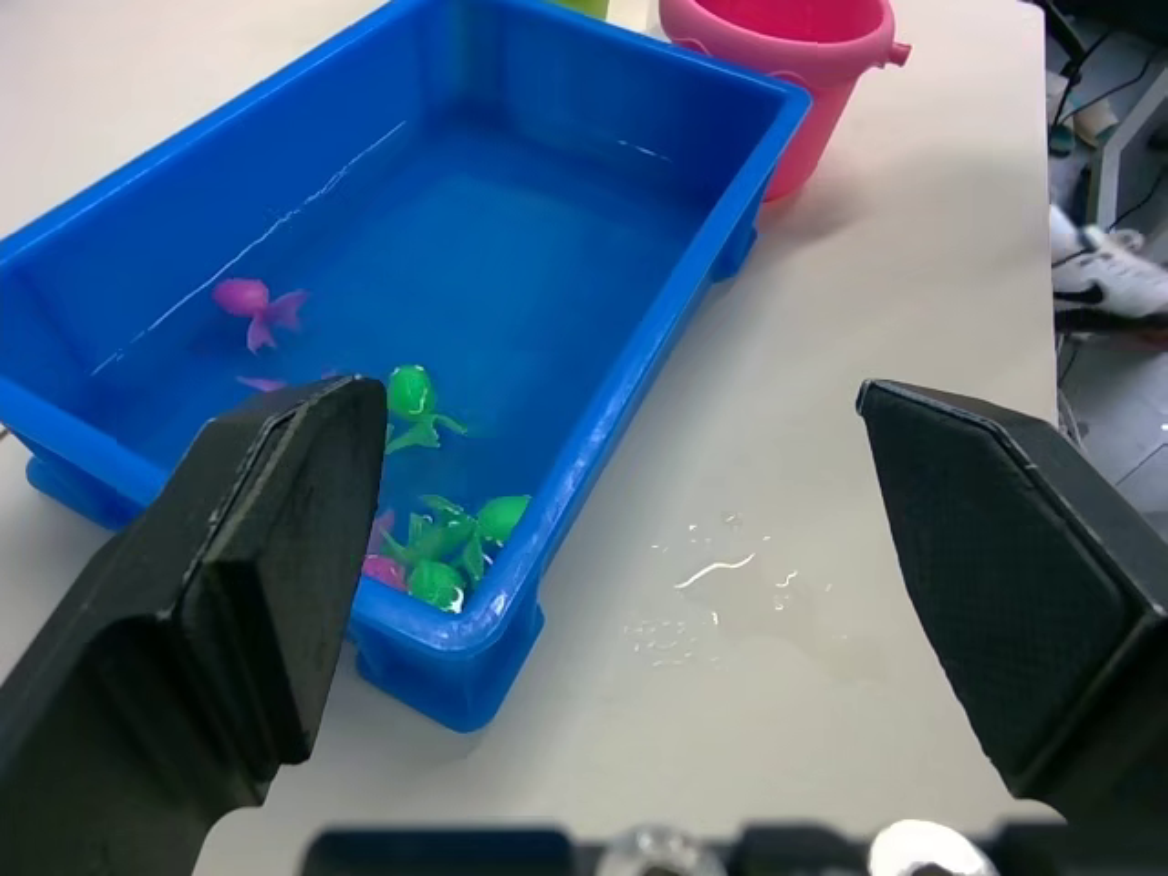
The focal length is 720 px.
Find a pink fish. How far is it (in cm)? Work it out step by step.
Pixel: (241, 296)
Opposite edges: (223, 308), (298, 326)
Span in pixels = √((298 - 223)² + (326 - 308)²) = 77 px
Actual span ≈ 2.9 cm
Distance = focal length · actual span / span in pixels = 720 · 2.9 / 77 = 27.1 cm
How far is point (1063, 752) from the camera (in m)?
0.065
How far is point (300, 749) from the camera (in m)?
0.070
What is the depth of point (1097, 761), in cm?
6.2
